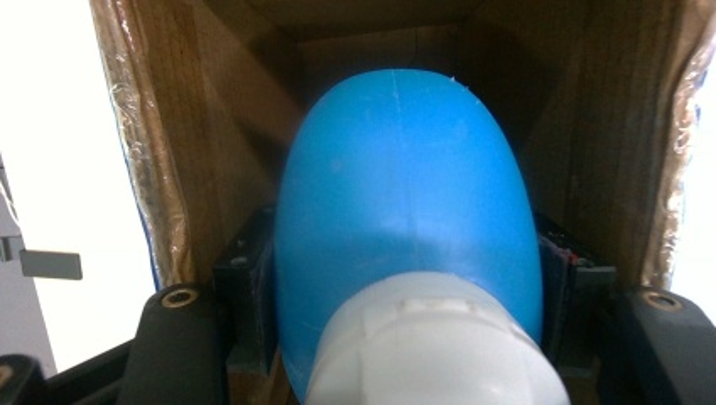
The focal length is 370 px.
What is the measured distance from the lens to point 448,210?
7.2 centimetres

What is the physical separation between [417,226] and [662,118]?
4.7 centimetres

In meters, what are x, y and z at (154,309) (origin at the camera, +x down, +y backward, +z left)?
(0.019, -0.064, 0.036)

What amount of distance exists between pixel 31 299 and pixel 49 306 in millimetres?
15

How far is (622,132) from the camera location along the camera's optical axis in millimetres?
93

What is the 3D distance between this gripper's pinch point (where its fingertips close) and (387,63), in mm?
157

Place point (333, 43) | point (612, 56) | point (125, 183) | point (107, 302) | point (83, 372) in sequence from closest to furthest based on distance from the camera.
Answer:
point (83, 372) < point (612, 56) < point (333, 43) < point (125, 183) < point (107, 302)

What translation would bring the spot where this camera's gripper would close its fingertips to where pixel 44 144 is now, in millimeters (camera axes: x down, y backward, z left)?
(-50, -148, 236)

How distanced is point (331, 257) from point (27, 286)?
1.139ft

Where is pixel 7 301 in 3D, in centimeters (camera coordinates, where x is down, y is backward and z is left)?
(8.0, -29.8, 28.7)

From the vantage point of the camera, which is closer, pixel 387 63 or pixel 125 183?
pixel 387 63

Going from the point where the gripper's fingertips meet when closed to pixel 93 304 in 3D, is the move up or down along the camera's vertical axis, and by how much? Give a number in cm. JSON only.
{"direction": "down", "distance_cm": 7.5}

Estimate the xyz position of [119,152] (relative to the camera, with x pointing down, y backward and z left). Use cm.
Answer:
(-3.6, -26.1, 17.2)

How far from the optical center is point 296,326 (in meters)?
0.08

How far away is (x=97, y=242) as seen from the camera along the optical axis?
0.28 meters

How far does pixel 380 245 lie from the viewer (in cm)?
7.0

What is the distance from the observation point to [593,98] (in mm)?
84

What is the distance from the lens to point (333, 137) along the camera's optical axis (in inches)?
3.03

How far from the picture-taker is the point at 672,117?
0.206ft

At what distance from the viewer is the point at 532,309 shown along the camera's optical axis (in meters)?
0.08

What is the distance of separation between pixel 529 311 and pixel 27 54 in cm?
33.0

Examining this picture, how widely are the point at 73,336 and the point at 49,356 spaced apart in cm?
3.2

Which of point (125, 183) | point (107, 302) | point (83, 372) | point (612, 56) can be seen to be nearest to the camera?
point (83, 372)

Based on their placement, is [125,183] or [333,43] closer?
[333,43]

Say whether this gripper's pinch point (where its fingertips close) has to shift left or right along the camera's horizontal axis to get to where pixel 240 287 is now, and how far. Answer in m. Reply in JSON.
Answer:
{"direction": "left", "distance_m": 0.032}

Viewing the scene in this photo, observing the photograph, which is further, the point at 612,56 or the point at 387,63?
the point at 387,63

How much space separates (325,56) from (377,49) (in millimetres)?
34
